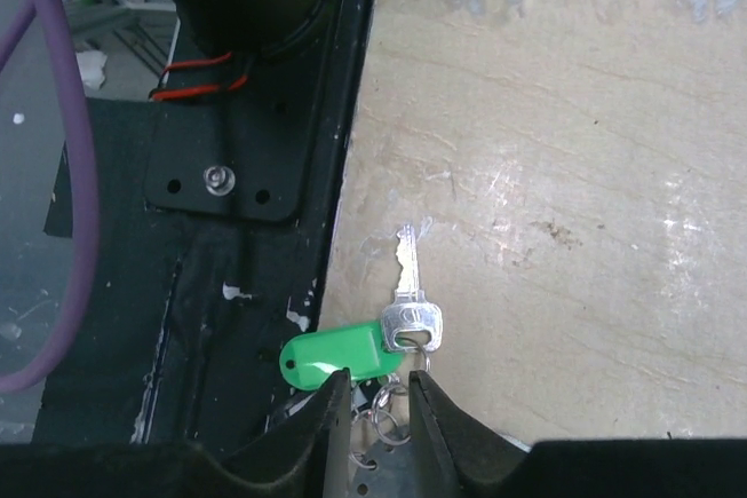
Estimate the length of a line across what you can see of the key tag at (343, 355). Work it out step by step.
Real span ≈ 4.0 cm
Opposite edges: (281, 367), (382, 348)
Apparent span = √((382 − 281)² + (367 − 348)²) = 103 px
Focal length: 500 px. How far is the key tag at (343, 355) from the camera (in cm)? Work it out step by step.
Depth = focal length × real span ÷ apparent span = 500 × 4.0 ÷ 103 = 19.4 cm
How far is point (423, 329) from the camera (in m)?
0.20
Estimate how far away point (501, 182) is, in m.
0.21
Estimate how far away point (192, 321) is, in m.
0.21
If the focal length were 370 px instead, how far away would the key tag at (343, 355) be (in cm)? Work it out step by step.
Depth = focal length × real span ÷ apparent span = 370 × 4.0 ÷ 103 = 14.4 cm
